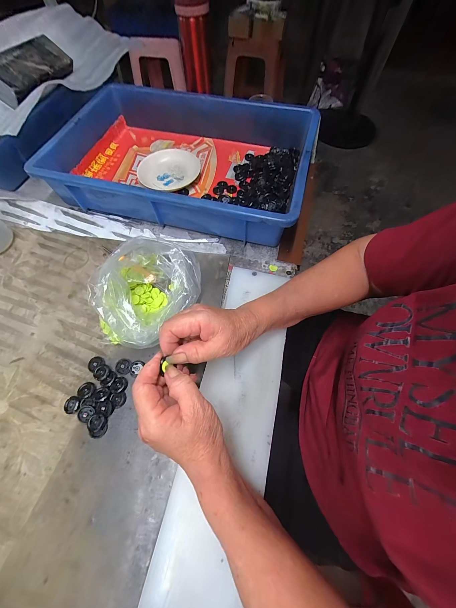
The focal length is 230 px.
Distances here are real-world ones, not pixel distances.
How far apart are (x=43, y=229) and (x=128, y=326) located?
285 millimetres

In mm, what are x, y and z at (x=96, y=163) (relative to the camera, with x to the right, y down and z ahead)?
(-264, -280, 469)

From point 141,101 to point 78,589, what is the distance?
2.395 feet

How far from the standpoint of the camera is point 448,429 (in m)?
0.17

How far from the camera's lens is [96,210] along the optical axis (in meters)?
0.42

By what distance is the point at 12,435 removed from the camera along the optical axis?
10.72 inches

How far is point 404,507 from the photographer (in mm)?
181

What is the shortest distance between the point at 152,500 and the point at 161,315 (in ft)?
0.66

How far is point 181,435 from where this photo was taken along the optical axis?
0.635 ft

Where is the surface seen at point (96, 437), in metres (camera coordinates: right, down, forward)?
(-0.151, 0.153, 0.269)

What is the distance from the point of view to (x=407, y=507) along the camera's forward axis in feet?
0.58

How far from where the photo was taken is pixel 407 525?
176 mm

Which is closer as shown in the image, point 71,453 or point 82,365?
point 71,453

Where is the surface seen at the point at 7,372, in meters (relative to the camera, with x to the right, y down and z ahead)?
(-0.285, 0.088, 0.303)

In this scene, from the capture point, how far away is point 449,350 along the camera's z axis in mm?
185

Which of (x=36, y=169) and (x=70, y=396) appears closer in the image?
(x=70, y=396)

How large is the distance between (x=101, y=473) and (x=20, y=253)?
1.166 feet

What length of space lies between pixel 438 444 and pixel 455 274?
0.14 metres

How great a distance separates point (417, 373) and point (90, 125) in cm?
62.7

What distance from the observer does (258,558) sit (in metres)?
0.18

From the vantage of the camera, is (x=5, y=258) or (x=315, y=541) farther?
(x=5, y=258)

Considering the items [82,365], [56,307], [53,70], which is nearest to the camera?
[82,365]

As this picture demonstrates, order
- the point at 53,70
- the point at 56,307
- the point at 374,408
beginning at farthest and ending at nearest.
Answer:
the point at 53,70 → the point at 56,307 → the point at 374,408
